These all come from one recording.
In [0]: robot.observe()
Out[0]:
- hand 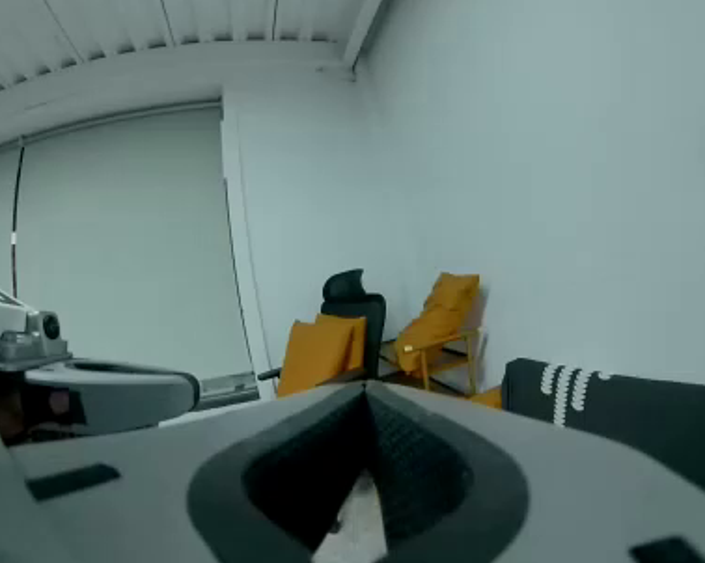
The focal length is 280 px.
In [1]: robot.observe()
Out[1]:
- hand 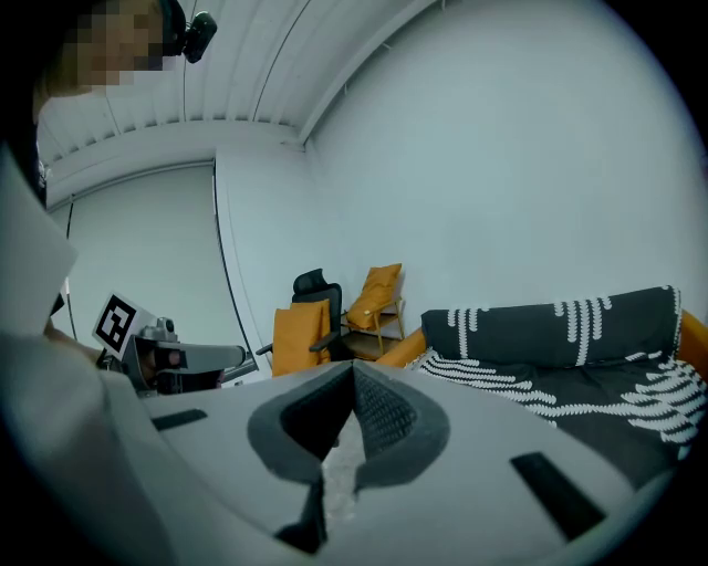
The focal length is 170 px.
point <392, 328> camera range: 1.35 m
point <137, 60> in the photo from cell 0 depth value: 1.34 m
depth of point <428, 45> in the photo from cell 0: 1.13 m
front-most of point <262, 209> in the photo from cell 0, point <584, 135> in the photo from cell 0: point <584, 135> in the photo from cell 0
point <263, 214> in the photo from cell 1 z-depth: 1.34 m
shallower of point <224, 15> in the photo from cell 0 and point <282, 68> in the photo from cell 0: point <224, 15> in the photo from cell 0
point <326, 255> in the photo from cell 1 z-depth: 1.63 m
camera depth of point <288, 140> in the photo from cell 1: 1.49 m
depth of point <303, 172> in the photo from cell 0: 1.70 m
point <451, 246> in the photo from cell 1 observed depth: 0.88 m
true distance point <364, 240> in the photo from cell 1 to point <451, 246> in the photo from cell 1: 0.72 m
